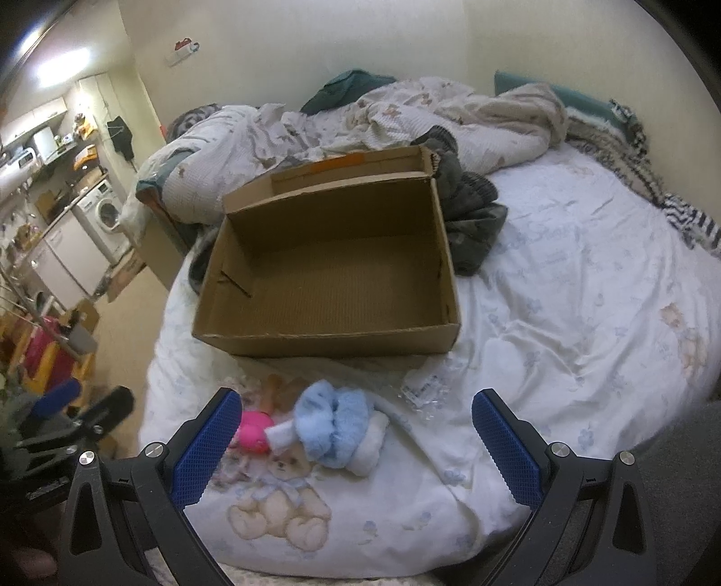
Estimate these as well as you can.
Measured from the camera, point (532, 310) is 0.301 m away.
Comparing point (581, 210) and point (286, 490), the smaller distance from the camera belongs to point (286, 490).
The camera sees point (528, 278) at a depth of 0.331 m.
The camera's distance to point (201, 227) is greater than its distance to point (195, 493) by 0.569 m.
